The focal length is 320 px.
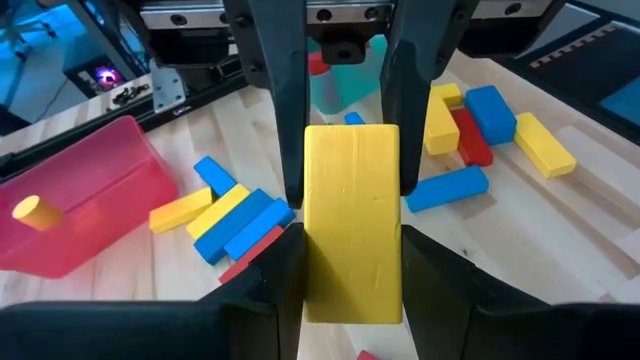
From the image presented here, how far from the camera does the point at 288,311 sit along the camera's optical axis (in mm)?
70

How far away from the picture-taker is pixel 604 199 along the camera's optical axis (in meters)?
0.276

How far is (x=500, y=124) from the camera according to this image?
318 mm

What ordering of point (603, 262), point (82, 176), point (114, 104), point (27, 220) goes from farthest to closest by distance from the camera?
point (114, 104)
point (82, 176)
point (27, 220)
point (603, 262)

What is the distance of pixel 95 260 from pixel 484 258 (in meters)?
0.408

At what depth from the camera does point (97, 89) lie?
182.8 cm

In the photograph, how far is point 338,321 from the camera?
0.095 metres

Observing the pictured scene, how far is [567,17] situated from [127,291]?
86.95 inches

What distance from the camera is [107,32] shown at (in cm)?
165.1

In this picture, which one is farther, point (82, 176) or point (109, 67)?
point (109, 67)

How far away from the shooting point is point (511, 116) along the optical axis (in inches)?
12.48

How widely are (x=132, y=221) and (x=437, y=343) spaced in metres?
0.390

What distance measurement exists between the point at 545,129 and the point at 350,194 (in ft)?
1.006

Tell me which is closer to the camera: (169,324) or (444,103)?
(169,324)

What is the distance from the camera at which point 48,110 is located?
7.979 feet

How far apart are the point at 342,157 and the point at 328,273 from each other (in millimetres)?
35

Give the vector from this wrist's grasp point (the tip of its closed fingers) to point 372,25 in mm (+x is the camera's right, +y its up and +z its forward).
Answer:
(12, 90, 36)

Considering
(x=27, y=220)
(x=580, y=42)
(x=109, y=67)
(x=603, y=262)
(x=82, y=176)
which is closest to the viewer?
(x=603, y=262)

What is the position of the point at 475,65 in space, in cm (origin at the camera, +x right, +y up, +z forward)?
(19.9, 15.3, 41.9)

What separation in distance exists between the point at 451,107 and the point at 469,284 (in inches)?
13.90

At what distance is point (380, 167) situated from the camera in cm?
9.8

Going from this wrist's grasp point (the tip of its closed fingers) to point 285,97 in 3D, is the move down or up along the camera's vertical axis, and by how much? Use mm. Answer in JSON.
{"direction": "up", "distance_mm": 48}

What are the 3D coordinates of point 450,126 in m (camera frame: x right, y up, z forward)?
(0.129, 0.057, 0.328)

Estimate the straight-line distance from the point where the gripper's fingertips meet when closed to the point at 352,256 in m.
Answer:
0.014

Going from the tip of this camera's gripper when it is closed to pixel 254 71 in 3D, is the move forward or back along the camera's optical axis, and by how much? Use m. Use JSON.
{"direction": "forward", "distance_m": 0.034}

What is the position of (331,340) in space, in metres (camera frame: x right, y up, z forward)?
(0.007, -0.126, 0.259)
